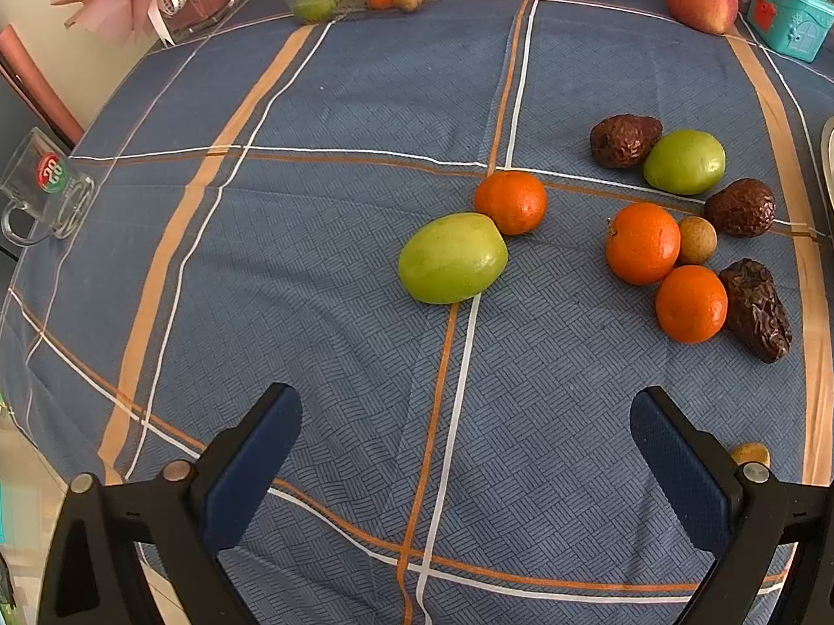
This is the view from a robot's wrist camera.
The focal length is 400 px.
If the robot turned its wrist camera as little as possible so that the tangerine @ (643, 236) just slipped out of view, would it turn left or right?
Answer: left
Tracing a straight line with your finger from the tangerine @ (643, 236) toward the large green fruit @ (450, 259), do you move left or right?
Answer: left
